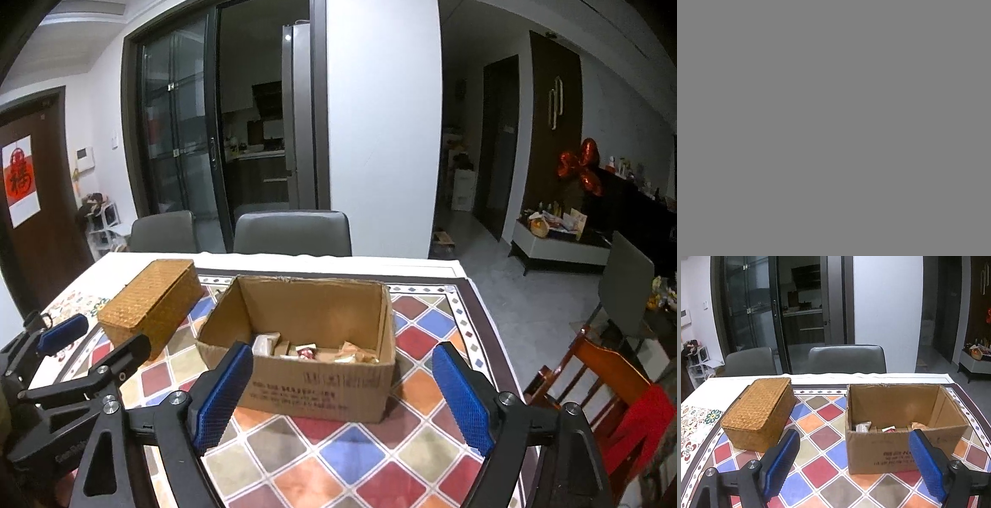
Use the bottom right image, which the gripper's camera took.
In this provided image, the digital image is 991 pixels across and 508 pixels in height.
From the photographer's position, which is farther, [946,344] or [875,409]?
[946,344]

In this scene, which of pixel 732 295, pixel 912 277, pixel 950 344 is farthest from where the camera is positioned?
pixel 950 344

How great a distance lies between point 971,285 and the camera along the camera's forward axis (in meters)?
1.454

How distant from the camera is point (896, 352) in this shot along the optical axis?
1434 millimetres

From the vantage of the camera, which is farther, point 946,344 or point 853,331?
point 946,344

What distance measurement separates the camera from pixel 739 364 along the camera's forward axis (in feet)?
2.936

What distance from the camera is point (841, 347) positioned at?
2.564 feet

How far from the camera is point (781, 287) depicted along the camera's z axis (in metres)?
3.152

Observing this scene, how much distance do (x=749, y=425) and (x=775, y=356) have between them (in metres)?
1.501

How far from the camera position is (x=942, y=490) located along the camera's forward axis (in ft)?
0.177

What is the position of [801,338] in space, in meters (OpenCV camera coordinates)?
(-0.754, -0.926, 3.464)

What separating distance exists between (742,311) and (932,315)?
3.484 m

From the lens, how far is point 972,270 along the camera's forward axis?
4.352 feet

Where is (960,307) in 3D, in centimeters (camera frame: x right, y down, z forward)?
(196.1, -123.8, 191.5)

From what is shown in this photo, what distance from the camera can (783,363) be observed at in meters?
1.733

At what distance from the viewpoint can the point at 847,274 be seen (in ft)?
3.763

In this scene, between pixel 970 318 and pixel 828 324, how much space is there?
2.053 metres

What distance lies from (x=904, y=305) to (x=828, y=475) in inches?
53.84

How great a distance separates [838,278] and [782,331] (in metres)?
0.744

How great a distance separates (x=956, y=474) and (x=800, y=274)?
12.507 ft

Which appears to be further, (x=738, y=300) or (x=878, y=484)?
(x=738, y=300)

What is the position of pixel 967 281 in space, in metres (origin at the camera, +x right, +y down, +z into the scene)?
(1.891, -1.543, 1.527)

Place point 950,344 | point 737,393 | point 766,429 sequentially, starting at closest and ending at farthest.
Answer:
point 766,429, point 737,393, point 950,344
